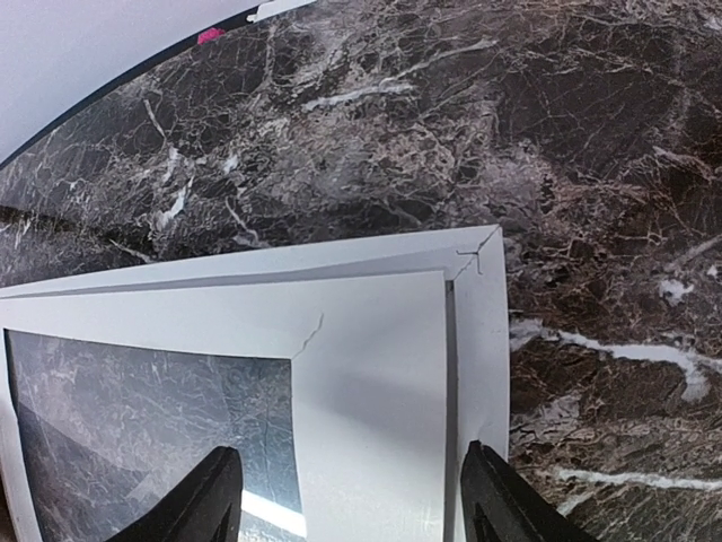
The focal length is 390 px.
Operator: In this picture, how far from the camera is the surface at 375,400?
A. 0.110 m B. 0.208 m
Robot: A
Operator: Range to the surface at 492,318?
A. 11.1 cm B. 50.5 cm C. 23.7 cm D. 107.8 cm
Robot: A
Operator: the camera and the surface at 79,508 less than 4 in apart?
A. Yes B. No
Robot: B
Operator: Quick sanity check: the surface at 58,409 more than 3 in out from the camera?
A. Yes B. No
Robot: A
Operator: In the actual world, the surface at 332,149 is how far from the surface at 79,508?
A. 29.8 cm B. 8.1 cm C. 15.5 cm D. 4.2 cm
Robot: A
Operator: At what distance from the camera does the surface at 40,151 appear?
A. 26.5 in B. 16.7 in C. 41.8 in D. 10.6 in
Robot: D
